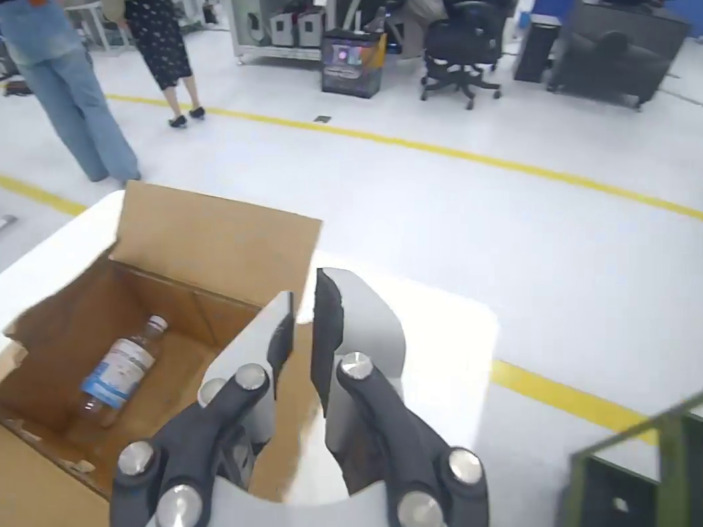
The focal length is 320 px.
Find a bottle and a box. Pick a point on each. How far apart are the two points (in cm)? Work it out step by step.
Bottle: pixel (122, 369), depth ~ 47.1 cm
Box: pixel (1, 486), depth ~ 25.6 cm
Offset in the image plane ~ 5.7 cm
Depth offset = 47.1 - 25.6 = 21.5 cm
Straight-line distance = sqrt(offset in the image plane**2 + depth offset**2) = sqrt(5.7**2 + 21.5**2) = 22.2 cm
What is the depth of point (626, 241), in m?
1.531
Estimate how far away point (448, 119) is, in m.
2.405
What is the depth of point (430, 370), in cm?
49.9
